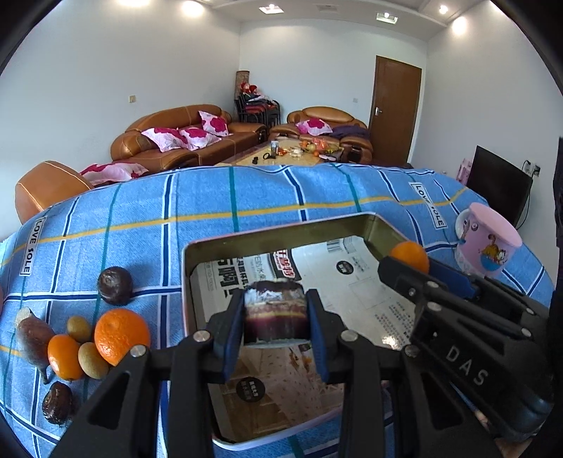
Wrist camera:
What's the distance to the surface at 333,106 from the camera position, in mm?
3260

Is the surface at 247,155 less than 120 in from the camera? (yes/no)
Yes

